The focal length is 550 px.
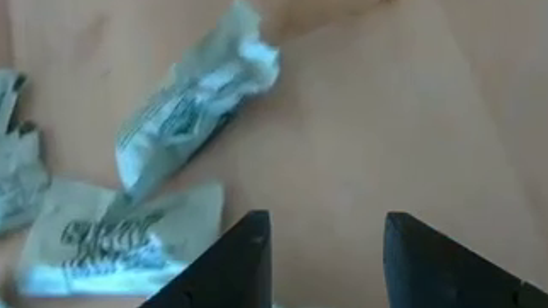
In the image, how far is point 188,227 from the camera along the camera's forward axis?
13.7 centimetres

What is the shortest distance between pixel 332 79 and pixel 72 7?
95 mm

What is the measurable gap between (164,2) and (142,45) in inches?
0.59

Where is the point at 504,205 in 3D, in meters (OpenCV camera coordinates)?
(0.050, 0.011, 0.119)

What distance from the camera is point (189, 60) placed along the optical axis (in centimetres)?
14.9

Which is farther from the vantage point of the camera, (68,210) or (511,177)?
(68,210)

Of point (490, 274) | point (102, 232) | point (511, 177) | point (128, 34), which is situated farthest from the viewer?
point (128, 34)

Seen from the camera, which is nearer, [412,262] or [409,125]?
[412,262]

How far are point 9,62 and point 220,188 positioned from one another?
0.309 feet

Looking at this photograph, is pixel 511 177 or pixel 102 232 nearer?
pixel 511 177

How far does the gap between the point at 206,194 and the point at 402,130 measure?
0.169 ft

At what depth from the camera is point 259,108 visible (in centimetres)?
14.6

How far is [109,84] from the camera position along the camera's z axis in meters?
0.166

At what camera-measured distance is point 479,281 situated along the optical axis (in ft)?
0.246

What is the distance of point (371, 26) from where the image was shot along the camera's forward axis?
0.141 m

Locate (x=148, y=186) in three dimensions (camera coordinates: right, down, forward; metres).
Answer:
(-0.032, 0.008, 0.142)

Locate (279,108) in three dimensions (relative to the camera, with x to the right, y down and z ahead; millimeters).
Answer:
(2, -12, 144)

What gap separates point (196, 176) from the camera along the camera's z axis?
0.147 meters

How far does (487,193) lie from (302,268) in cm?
4.5

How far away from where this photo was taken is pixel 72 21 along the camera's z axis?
17.8 cm

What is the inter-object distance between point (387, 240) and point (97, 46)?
11.3 cm

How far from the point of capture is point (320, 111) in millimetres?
140

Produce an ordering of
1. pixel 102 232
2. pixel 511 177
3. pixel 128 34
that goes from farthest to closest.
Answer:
pixel 128 34
pixel 102 232
pixel 511 177
